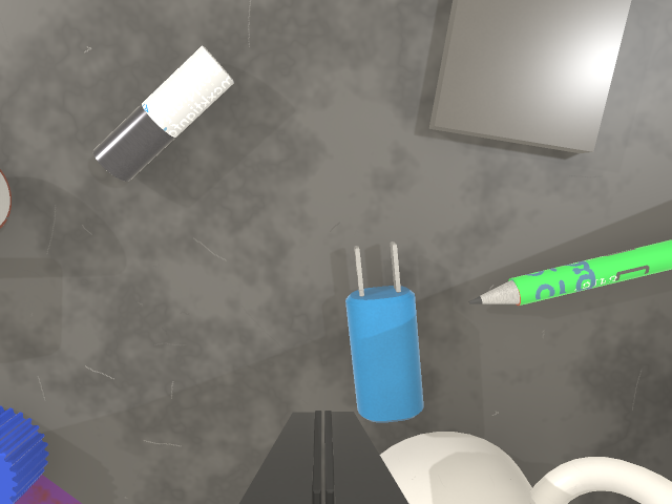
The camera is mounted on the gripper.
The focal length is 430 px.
From the look of it, the plug at (384, 349) is fourteen centimetres from the camera.
The tile at (529, 70) is at a depth of fourteen centimetres.
The battery at (163, 116) is at a depth of fourteen centimetres.
Point (251, 432) is at a depth of seventeen centimetres.
From where the picture was taken, the pen at (581, 275) is about fifteen centimetres away.
